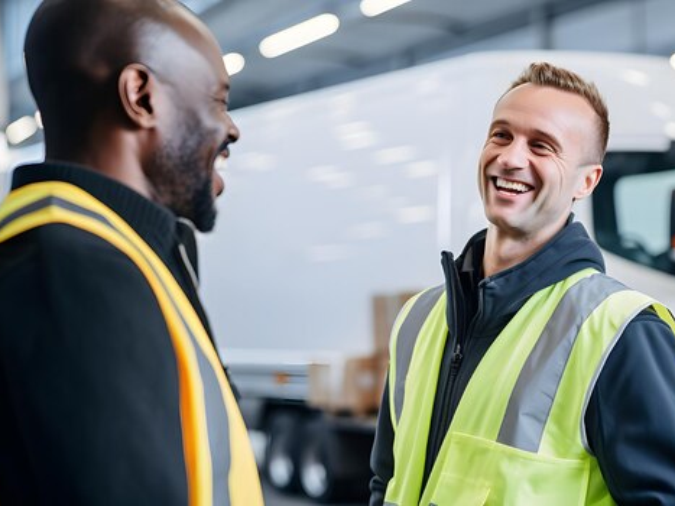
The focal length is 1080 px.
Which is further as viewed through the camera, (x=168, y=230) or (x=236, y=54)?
(x=236, y=54)

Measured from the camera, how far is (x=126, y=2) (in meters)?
1.19

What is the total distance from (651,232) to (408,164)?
1.45 m

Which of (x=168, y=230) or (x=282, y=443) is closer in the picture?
(x=168, y=230)

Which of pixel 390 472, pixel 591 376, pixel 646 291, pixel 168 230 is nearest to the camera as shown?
pixel 168 230

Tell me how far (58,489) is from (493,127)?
114 centimetres

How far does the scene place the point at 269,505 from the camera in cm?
768

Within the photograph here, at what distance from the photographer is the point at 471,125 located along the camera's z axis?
19.6 ft

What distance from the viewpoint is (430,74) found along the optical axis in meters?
6.32

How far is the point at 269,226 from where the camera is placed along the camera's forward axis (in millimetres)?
7636

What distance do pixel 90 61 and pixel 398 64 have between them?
14.4 metres

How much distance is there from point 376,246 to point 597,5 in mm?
6973

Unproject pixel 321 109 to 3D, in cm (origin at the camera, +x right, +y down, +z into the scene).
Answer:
(-11, -96, 720)

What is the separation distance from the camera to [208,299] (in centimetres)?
825

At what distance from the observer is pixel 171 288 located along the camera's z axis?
111 centimetres

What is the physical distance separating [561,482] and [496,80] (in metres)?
4.57

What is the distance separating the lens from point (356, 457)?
722cm

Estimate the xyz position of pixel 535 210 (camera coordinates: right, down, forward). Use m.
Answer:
(0.34, -0.07, 1.83)

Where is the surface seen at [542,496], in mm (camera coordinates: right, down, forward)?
(311, 369, 1628)

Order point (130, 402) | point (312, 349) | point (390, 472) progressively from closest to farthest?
point (130, 402)
point (390, 472)
point (312, 349)

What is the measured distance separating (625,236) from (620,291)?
4406mm

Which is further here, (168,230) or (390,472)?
(390,472)

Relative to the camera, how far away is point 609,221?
5.97m
